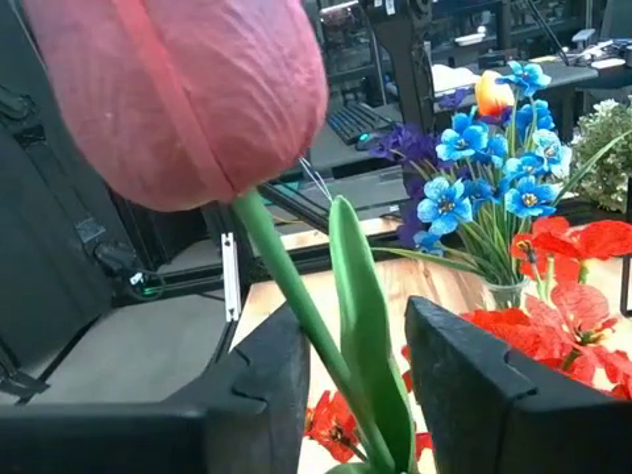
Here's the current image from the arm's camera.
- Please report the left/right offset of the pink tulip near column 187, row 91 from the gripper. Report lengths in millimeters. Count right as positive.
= -34
